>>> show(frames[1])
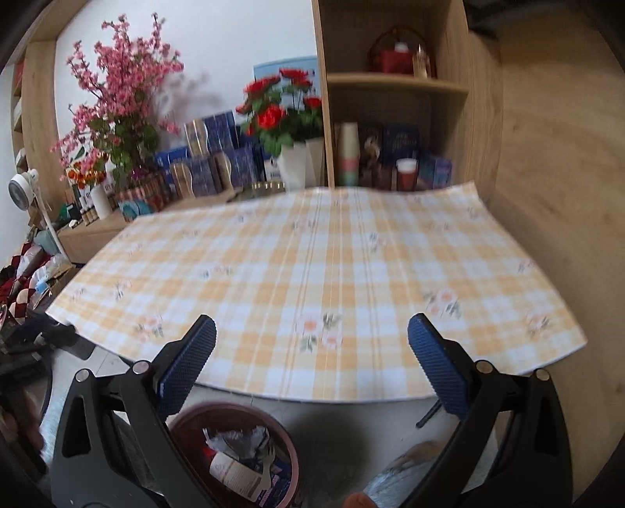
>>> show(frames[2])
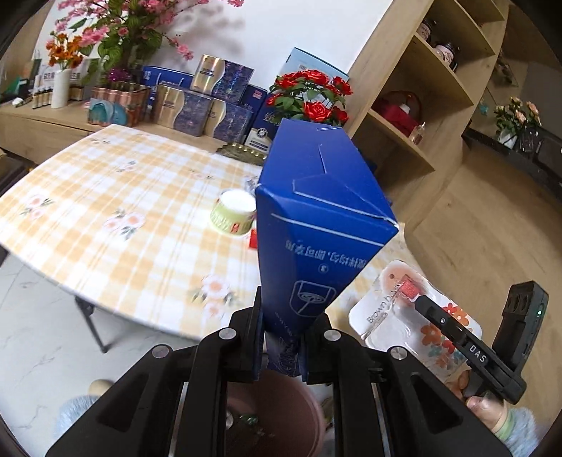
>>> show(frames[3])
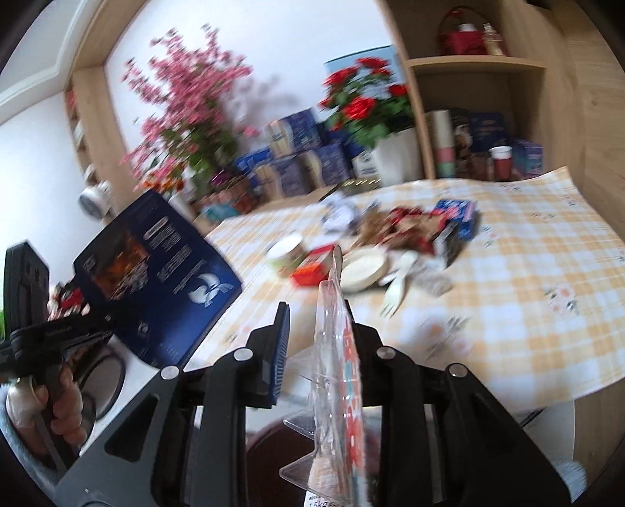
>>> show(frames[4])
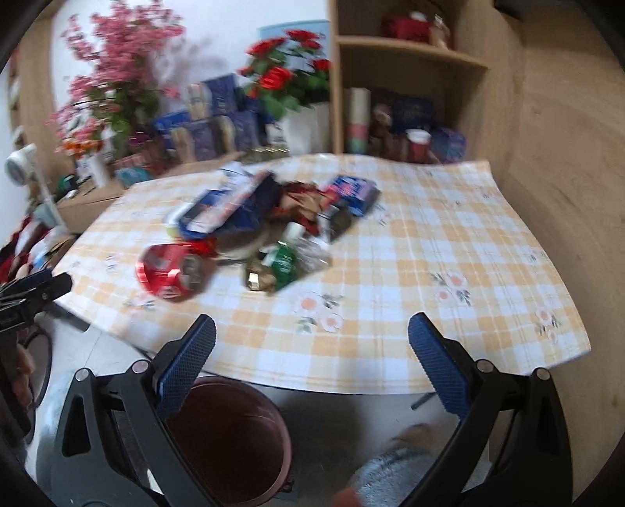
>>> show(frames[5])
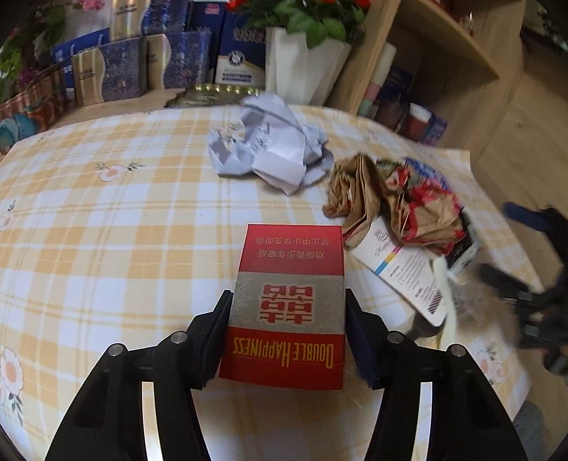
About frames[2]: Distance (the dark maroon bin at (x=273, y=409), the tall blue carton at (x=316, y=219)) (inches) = 22.4
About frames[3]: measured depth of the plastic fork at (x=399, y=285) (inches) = 12.2
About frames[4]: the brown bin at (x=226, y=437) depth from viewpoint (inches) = 17.4
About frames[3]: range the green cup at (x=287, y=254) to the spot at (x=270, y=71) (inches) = 37.9
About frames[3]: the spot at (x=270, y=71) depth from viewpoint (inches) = 34.2
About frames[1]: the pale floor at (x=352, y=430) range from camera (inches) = 21.9
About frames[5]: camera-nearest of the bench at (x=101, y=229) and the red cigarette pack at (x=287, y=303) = red cigarette pack
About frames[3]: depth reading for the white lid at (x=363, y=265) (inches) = 14.3
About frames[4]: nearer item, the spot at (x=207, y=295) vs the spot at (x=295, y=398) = spot at (x=207, y=295)
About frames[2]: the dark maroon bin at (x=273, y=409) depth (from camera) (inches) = 15.9
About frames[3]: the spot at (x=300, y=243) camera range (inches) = 16.7
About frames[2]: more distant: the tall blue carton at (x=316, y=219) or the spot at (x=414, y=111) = spot at (x=414, y=111)
